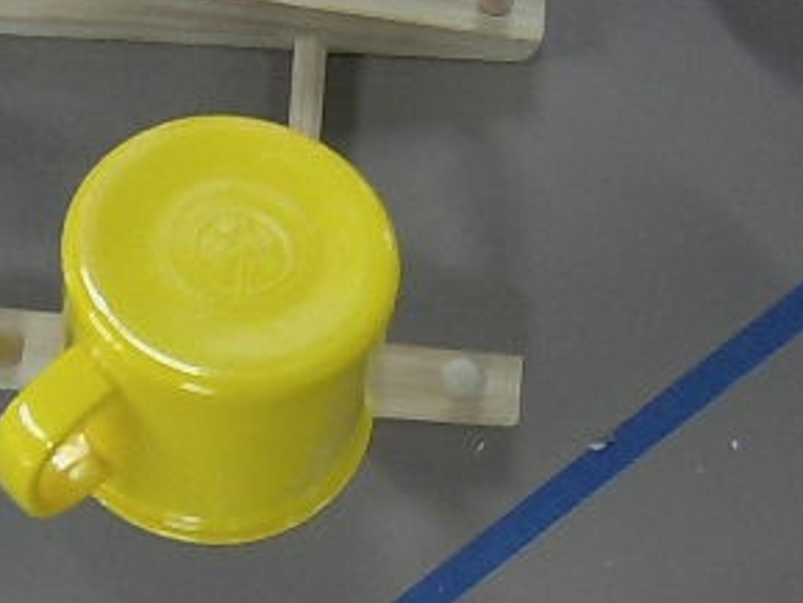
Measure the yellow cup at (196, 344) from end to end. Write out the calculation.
True span ≈ 9.3 cm
Edges: (162, 533), (239, 118)
Span in the image = √((239 - 162)² + (533 - 118)²) = 422 px
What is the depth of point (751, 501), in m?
0.341
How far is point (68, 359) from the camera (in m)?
0.249
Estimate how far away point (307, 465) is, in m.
0.276
